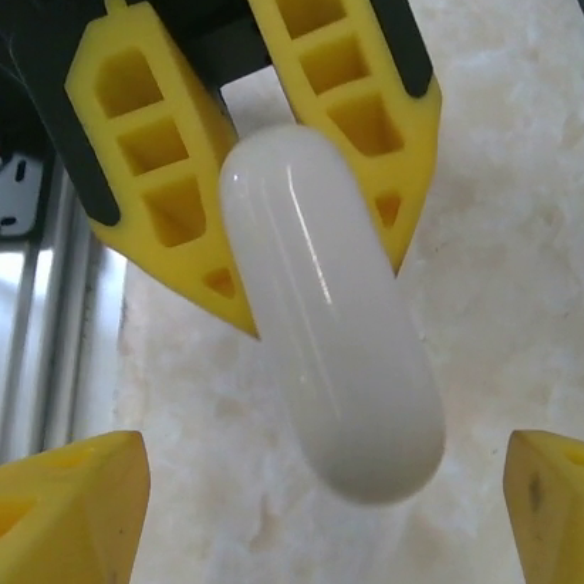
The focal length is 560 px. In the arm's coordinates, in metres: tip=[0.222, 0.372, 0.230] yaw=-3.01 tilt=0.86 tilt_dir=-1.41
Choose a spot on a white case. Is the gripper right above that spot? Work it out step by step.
White case: pixel (333, 328)
Where the gripper would land: (328, 460)
Offset right in the image ≈ 0.001 m
Offset up in the image ≈ 0.015 m
Image right, in the arm's axes = (cos(yaw), sin(yaw)) = (cos(-3.01), sin(-3.01)) = (-0.991, -0.131)
Image up, in the arm's axes = (-sin(yaw), cos(yaw)) = (0.131, -0.991)
Move = offset right · image right + offset up · image up = 0.001 · (-0.991, -0.131) + 0.015 · (0.131, -0.991) = (0.001, -0.015) m
New position = tip + move = (0.222, 0.372) + (0.001, -0.015) = (0.223, 0.357) m
Distance to move = √(0.001² + (-0.015)²) = 0.015 m
Lined up (within 0.02 m)? 0.015 < 0.02, so yes
